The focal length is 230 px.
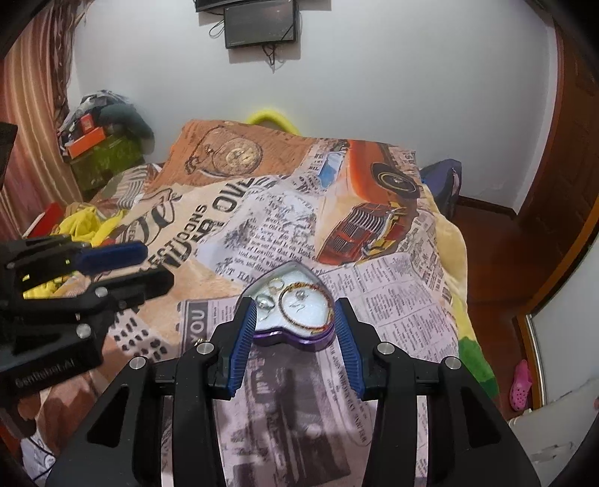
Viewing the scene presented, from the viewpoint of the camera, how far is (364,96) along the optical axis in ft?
3.438

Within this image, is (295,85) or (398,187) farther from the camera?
(295,85)

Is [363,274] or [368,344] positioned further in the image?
[363,274]

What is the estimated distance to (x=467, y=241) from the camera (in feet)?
3.809

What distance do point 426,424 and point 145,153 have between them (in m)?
2.026

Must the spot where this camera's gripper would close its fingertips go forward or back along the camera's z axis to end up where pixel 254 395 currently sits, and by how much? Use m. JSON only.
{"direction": "forward", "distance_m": 0.046}

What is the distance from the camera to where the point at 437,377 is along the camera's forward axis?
0.061m

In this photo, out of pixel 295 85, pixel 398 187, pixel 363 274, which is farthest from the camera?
pixel 295 85

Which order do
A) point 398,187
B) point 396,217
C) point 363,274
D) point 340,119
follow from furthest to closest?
point 340,119 → point 398,187 → point 396,217 → point 363,274

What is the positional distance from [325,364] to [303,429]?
0.068 meters

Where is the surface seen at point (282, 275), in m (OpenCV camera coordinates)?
(-0.011, 0.031, 0.263)

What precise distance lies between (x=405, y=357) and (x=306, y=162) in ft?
2.114

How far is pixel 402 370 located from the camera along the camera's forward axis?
0.064 metres

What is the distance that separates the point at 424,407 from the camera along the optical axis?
148 millimetres

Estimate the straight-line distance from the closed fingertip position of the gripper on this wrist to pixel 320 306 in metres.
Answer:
0.109

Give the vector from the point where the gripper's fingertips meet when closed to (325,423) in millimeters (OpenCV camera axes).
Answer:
(26, 108, 21)

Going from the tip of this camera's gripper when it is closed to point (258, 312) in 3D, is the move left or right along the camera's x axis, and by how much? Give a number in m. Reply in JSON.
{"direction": "left", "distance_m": 0.035}

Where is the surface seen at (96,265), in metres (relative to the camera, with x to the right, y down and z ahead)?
(-0.128, 0.011, 0.110)

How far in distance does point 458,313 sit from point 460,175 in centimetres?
118.4

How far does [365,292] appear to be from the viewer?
0.848 feet

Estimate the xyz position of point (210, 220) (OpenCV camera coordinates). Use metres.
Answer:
(-0.125, -0.043, 0.340)

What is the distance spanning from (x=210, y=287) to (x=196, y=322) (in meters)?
0.051

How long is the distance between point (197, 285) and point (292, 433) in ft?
0.663

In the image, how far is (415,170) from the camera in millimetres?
579

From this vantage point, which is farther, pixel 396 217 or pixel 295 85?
pixel 295 85

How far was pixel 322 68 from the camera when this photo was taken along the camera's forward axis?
969mm

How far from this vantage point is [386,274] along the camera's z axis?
0.894 feet
